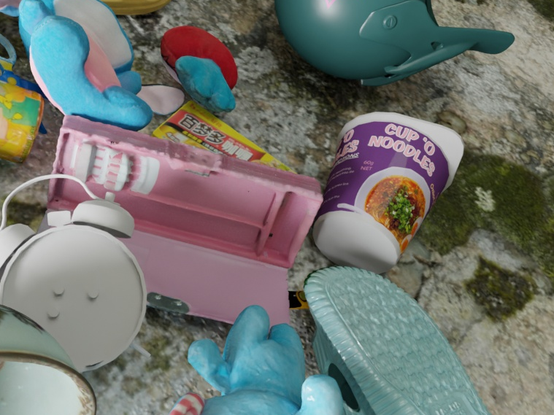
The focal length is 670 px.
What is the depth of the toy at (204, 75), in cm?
72.2
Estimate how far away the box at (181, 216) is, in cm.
56.1
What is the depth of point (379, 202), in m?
0.588
